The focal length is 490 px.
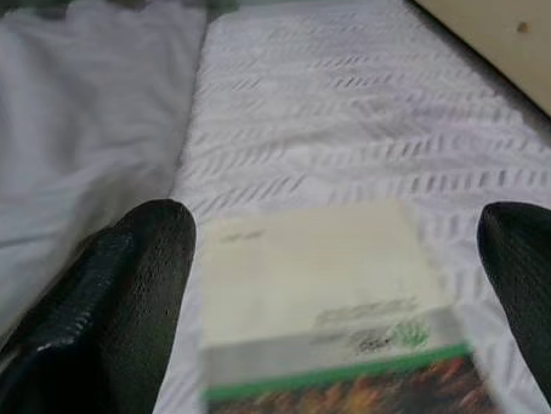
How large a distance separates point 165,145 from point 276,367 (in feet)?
1.04

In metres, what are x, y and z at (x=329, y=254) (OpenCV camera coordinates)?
(0.049, 0.043, 0.445)

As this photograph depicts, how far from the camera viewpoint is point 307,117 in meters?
0.64

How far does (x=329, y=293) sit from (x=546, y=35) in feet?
1.25

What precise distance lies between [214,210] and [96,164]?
0.15 metres

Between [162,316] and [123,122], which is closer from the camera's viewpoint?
[162,316]

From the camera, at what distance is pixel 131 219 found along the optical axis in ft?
0.30

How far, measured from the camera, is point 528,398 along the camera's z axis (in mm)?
330

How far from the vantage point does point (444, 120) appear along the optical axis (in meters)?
0.60

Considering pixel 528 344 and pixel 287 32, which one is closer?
pixel 528 344

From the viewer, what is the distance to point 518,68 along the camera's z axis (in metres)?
0.58

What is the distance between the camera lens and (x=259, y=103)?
67.9 cm

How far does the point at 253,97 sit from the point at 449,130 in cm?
27.5

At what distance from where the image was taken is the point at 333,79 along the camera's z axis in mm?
712

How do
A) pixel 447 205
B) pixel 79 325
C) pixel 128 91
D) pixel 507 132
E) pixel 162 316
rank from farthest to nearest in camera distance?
1. pixel 128 91
2. pixel 507 132
3. pixel 447 205
4. pixel 162 316
5. pixel 79 325

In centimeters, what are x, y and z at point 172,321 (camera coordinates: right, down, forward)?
(-1.8, 2.1, 9.1)

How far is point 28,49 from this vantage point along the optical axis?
83.5 cm

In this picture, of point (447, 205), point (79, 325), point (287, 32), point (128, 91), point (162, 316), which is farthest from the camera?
point (287, 32)

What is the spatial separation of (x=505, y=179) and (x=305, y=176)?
211 millimetres

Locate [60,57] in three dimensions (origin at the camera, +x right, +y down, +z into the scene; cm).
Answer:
(-34.6, -24.1, 80.5)

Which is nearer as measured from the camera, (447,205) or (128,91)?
(447,205)

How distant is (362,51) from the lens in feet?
2.54

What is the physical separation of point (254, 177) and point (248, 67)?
29.3 cm
